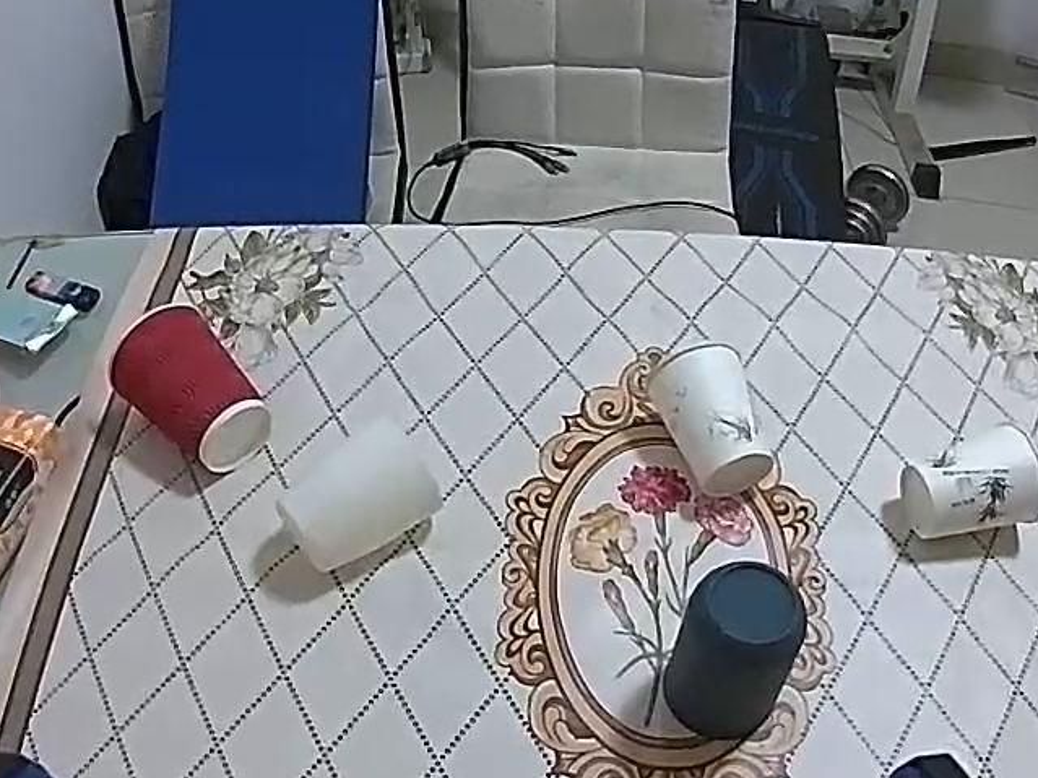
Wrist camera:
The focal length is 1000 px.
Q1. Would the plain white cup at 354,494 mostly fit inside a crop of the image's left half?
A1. yes

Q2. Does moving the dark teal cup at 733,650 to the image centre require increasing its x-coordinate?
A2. no

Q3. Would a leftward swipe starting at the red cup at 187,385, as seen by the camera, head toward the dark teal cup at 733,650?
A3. no

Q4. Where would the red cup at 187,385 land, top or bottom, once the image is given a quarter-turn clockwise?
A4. top

